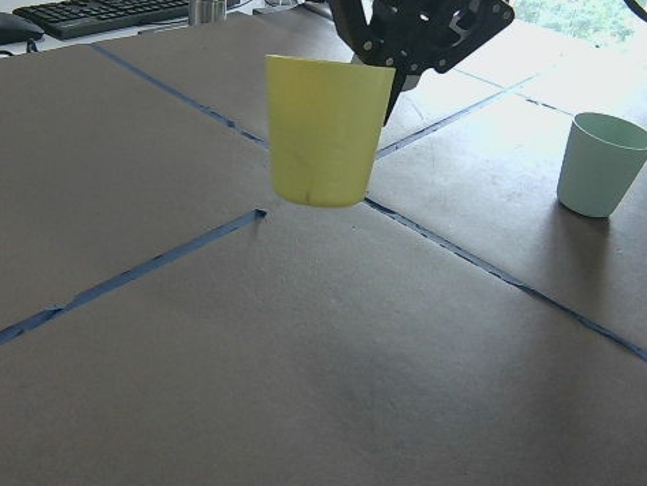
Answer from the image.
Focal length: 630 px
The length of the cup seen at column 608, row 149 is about 100 mm.
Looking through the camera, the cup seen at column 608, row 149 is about 561 mm away.
